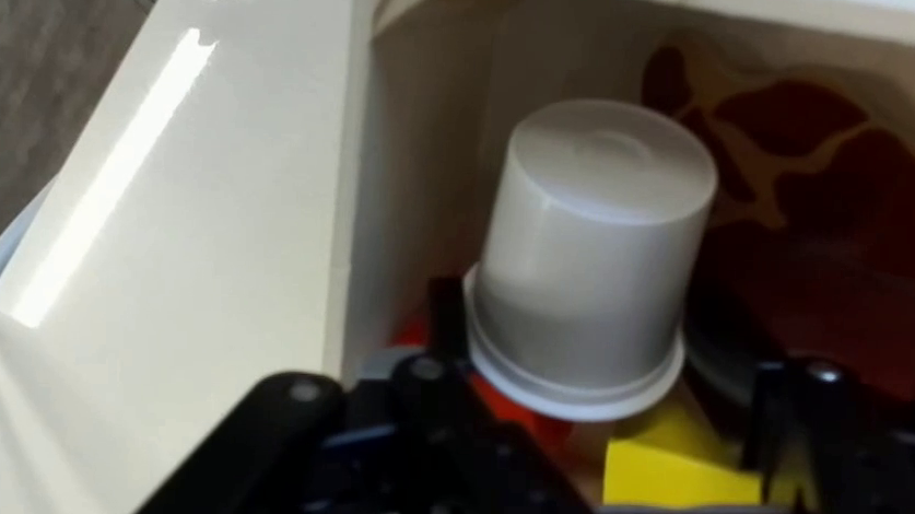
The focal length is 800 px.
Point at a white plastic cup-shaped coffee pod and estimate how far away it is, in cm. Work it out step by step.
Position in the image: (608, 184)
Endpoints: (555, 417), (615, 102)
Apparent size = sqrt((615 - 555)^2 + (417 - 102)^2) = 321 px
Actual size ≈ 6.2 cm
Distance from the camera = focal length * actual size / apparent size = 800 * 6.2 / 321 = 15.5 cm
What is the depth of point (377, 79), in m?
0.139
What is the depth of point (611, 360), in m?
0.150
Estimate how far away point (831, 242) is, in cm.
16.2
